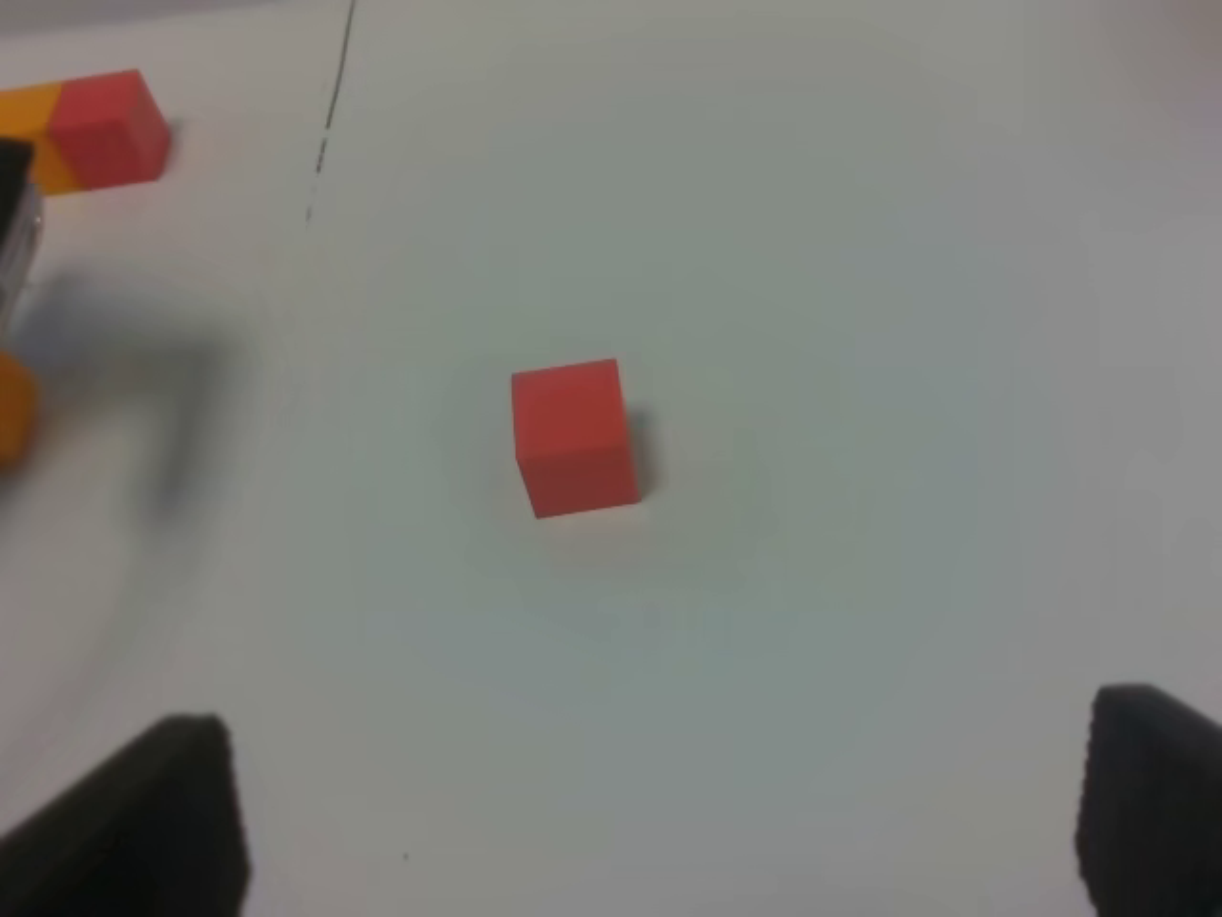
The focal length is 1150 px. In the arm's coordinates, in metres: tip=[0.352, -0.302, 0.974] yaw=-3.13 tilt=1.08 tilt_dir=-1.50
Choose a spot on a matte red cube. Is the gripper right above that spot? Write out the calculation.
Matte red cube: pixel (575, 436)
Where the gripper would land: below the picture
Error right in the picture ≈ -0.036 m
Error up in the picture ≈ 0.203 m
Picture right, in the arm's axes = (cos(yaw), sin(yaw)) = (cos(-3.13), sin(-3.13)) = (-1.000, -0.012)
Picture up, in the arm's axes = (-sin(yaw), cos(yaw)) = (0.012, -1.000)
Move = error right * picture right + error up * picture up = -0.036 * (-1.000, -0.012) + 0.203 * (0.012, -1.000) = (0.038, -0.203) m
New position = tip + move = (0.352, -0.302) + (0.038, -0.203) = (0.390, -0.505) m
Distance to move = sqrt(0.038^2 + (-0.203)^2) = 0.207 m
Lined up (within 0.02 m)? 0.207 >= 0.02, so no
